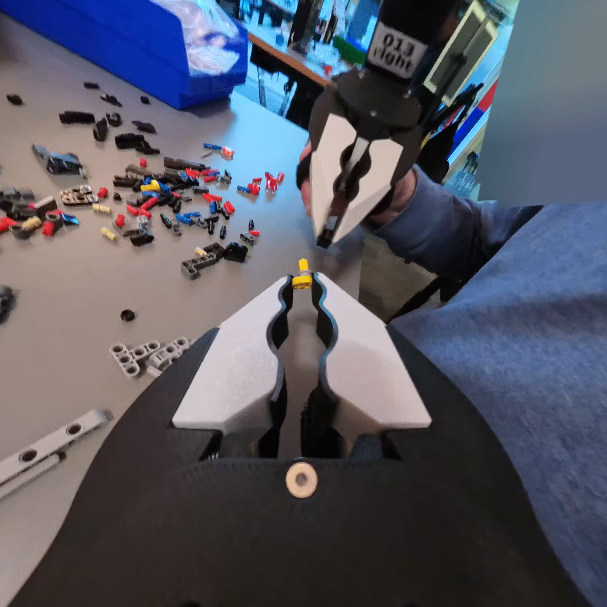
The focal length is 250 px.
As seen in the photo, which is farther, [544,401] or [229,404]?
[544,401]

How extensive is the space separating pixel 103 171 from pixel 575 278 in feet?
1.303

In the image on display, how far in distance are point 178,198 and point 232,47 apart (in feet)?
1.258

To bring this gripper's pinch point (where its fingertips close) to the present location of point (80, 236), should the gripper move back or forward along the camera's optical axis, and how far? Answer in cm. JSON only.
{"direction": "forward", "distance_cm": 4.1}

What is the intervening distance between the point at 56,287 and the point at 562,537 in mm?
315

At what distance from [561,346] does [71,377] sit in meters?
0.289

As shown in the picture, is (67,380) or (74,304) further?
(74,304)

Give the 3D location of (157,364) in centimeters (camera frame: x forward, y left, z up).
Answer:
(15.5, 8.9, -3.7)

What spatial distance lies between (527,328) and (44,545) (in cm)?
28.6

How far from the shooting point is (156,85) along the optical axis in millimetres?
363

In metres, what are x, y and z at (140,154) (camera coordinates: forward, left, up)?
(0.282, 0.181, 0.166)

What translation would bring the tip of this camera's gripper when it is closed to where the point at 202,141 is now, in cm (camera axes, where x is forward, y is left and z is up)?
(20.3, 14.0, 21.0)

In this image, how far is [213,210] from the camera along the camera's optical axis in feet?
0.875

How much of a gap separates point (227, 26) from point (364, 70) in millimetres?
372

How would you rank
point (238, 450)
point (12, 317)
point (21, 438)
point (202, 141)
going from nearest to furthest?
1. point (238, 450)
2. point (21, 438)
3. point (12, 317)
4. point (202, 141)

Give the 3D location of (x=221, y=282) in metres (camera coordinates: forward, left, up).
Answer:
(0.220, 0.070, 0.018)

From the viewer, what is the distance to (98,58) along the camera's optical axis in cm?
35.6

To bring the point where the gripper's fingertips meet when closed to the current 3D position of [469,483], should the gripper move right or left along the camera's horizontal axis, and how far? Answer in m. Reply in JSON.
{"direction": "right", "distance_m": 0.034}

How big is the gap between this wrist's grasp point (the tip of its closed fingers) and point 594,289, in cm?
18.2

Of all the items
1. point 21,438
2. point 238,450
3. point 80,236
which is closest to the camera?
point 238,450

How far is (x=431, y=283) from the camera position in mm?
595

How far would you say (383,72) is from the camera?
0.689ft

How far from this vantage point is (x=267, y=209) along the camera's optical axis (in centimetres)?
31.5

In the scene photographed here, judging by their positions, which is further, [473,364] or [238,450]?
[473,364]

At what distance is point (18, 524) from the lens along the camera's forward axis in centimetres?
10.4

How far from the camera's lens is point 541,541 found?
45 mm

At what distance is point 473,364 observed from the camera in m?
0.196
